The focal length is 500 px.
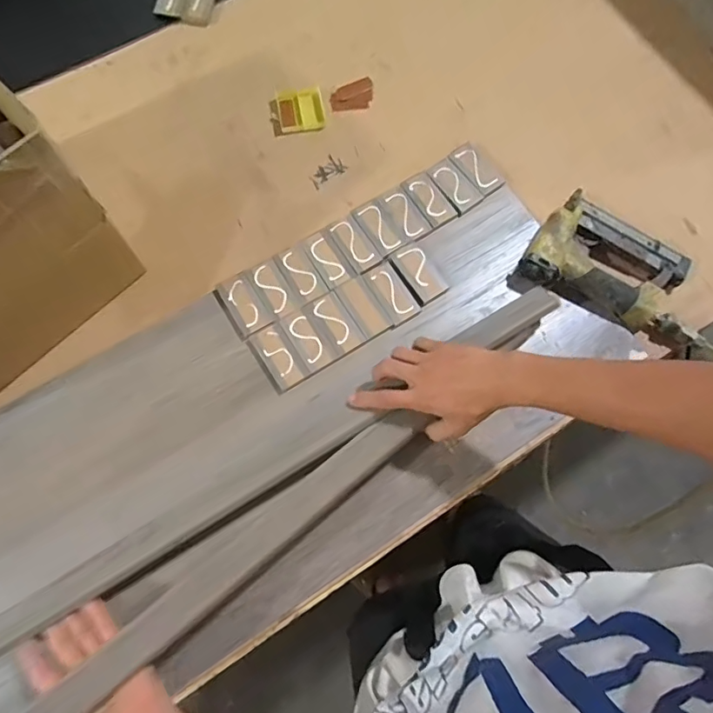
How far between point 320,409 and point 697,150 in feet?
2.168

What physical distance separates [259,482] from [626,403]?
1.271ft

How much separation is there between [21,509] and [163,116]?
55.0cm

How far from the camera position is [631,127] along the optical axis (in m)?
0.747

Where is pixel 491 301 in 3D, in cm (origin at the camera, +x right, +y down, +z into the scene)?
(17.6, -7.2, 65.3)

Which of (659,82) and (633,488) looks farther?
(633,488)

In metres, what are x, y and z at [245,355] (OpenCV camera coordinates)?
(-0.135, -0.002, 0.609)

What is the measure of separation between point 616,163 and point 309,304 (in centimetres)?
51.3

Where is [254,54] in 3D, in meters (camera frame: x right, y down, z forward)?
(-0.156, -0.463, 0.769)

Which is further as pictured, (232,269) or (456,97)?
(456,97)

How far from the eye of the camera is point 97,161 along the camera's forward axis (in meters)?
0.689

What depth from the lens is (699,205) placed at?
715 mm

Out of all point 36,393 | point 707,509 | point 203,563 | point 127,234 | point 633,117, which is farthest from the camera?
point 707,509

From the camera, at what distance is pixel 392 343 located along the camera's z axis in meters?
0.623

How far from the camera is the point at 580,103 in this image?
29.69 inches

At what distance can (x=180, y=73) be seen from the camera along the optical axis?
0.745 meters

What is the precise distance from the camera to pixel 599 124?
75.1 cm

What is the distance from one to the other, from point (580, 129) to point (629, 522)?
1.229 m

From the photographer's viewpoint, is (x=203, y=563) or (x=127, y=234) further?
(x=127, y=234)

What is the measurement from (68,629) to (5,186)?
16.31 inches

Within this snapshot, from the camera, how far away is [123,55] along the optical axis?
2.447 feet

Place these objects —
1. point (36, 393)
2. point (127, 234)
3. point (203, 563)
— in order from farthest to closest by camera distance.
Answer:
point (127, 234), point (36, 393), point (203, 563)

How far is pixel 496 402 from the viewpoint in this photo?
1.591 feet
